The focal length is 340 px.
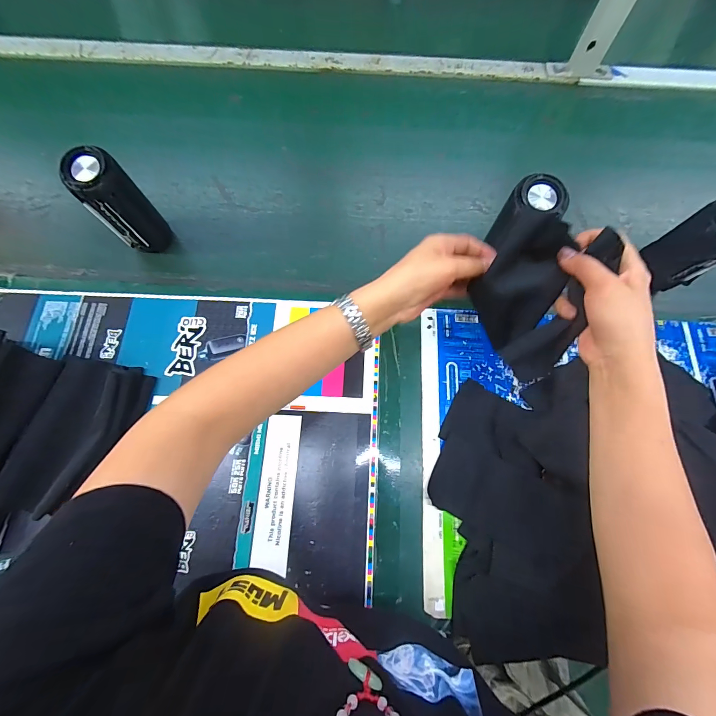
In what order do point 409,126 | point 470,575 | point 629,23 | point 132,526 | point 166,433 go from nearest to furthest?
point 132,526 → point 166,433 → point 470,575 → point 409,126 → point 629,23

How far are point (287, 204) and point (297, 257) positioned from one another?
0.100 m

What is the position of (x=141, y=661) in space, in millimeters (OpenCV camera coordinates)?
(-97, 136, 152)

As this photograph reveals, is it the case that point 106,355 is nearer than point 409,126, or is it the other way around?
point 106,355

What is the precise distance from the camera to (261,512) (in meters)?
0.393

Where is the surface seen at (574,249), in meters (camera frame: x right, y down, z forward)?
(0.214, -0.108, 0.336)

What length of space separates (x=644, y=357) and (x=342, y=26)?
107.0 centimetres

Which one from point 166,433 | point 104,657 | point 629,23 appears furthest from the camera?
point 629,23

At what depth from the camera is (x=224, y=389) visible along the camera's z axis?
284 millimetres

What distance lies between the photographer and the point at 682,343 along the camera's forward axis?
46.8 cm

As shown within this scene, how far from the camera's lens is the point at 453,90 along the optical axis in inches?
24.26

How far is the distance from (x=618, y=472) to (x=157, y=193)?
0.698 m

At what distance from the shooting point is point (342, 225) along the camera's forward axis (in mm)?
544

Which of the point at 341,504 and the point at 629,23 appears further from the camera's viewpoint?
the point at 629,23

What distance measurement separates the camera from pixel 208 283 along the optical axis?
1.650 ft

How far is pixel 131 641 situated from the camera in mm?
156

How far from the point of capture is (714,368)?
46.1 cm

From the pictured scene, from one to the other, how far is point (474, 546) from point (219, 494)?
0.980 feet

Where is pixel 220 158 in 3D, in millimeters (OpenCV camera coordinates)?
(-234, -338, 575)

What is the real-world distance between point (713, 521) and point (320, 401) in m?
0.440

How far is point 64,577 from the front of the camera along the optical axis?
15.8cm

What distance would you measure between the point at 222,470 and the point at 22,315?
0.355 metres

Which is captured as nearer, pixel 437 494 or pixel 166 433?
pixel 166 433
